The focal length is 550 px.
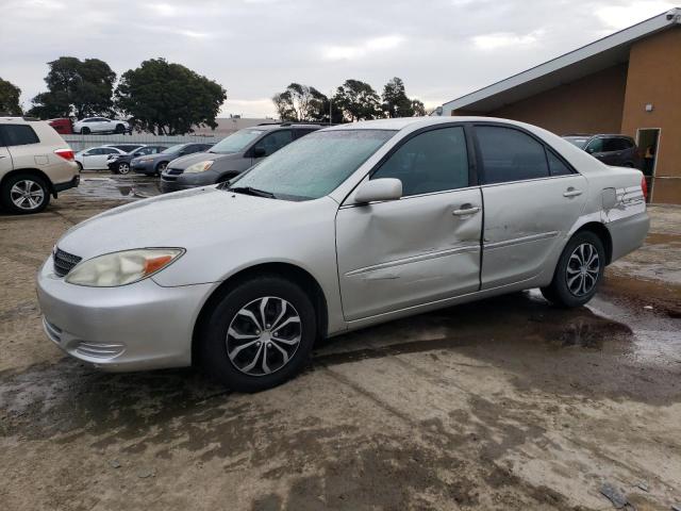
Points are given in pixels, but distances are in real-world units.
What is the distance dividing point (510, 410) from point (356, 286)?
3.65ft

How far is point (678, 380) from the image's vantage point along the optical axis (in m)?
3.39

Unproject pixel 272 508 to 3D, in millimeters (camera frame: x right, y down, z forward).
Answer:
(-273, 1020, 2221)

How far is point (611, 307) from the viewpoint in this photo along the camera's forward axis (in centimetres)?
486

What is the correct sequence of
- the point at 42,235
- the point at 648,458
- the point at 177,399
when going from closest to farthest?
the point at 648,458 → the point at 177,399 → the point at 42,235

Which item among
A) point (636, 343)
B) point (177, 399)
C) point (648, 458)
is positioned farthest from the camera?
point (636, 343)

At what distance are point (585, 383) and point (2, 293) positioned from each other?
496 centimetres

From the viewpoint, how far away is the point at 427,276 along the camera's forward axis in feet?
11.9

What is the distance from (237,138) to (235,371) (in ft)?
25.6

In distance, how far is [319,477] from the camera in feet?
7.91

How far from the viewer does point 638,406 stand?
10.0ft

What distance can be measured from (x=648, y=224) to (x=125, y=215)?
4.49m

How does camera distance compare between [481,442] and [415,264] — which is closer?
[481,442]

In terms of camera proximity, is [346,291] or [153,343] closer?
[153,343]

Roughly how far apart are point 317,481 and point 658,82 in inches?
772

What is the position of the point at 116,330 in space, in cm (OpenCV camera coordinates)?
(-112, 38, 276)

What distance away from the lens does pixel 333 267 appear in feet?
10.7

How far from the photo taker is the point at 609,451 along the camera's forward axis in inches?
102

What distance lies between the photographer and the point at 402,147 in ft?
12.1

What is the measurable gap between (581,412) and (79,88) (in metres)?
75.8

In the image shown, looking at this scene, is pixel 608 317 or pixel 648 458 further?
pixel 608 317

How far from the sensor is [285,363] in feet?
10.5

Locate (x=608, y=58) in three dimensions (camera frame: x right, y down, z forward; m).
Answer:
(9.57, -7.06, 19.69)
